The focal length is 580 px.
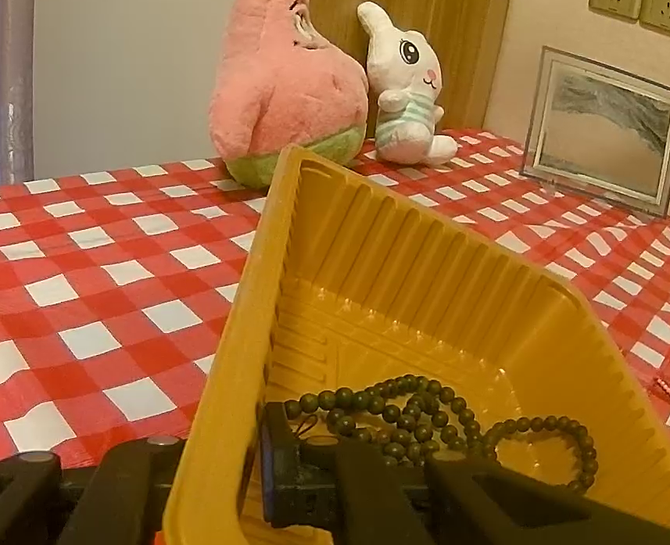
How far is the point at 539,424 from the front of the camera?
0.294 meters

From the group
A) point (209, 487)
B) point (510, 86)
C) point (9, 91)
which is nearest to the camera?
point (209, 487)

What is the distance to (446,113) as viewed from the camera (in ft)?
2.828

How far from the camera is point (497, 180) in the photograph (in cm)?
70.4

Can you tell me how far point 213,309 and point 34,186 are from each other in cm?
23.3

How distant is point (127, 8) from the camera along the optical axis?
732mm

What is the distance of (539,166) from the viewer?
0.718 metres

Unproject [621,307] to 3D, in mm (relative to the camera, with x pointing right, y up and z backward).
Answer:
(253, -30, -468)

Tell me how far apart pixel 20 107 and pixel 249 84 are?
934 mm

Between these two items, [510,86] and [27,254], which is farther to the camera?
[510,86]

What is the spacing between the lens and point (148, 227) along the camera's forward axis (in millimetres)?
430

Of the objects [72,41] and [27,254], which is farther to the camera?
[72,41]

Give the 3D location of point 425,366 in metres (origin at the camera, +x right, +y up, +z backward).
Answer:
(0.052, -0.053, -0.325)

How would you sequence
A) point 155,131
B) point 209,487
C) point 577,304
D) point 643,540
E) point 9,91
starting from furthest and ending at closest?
1. point 9,91
2. point 155,131
3. point 577,304
4. point 209,487
5. point 643,540

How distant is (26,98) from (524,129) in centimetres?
102.1

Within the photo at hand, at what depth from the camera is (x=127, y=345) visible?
0.983ft

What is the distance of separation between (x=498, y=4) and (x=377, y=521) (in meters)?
0.920

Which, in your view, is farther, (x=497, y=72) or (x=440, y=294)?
(x=497, y=72)

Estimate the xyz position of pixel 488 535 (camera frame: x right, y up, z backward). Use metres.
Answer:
(0.021, -0.033, -0.068)

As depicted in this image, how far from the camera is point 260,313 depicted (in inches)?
6.65

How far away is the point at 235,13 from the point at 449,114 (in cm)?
45.3

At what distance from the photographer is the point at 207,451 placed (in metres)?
0.115
